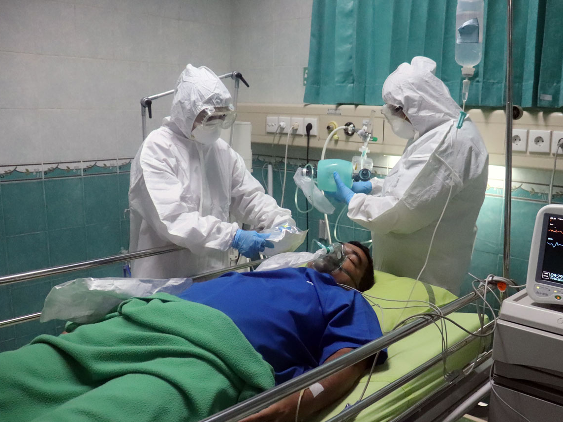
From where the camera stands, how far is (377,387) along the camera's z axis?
5.38ft

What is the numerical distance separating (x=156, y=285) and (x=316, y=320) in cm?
62

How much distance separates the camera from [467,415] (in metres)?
2.05

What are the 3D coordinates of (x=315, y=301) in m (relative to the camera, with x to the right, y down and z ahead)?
(0.11, 0.31, 1.80)

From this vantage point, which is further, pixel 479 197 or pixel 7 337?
pixel 7 337

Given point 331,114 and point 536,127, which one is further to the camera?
point 331,114

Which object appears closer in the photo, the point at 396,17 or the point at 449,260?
the point at 449,260

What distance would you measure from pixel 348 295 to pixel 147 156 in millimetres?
1074

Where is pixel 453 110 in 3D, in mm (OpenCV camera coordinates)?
(750, -440, 2339)

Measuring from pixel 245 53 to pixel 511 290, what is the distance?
248cm

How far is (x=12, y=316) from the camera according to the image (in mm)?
3068

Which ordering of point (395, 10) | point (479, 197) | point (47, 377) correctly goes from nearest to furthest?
1. point (47, 377)
2. point (479, 197)
3. point (395, 10)

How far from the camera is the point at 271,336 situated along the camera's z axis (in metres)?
1.63

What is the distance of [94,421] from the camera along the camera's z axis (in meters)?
1.21

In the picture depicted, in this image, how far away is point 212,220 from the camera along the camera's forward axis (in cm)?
225

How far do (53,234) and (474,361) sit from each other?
2439 millimetres

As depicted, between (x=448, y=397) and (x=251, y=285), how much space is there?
2.41 ft

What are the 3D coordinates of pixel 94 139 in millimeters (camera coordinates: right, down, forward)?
(-1163, -445, 3302)

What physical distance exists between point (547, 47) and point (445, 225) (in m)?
0.93

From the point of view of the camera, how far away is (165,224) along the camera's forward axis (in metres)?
2.19

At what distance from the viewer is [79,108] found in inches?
126

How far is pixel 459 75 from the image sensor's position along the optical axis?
2725 millimetres

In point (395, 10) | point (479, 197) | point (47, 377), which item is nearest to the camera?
point (47, 377)
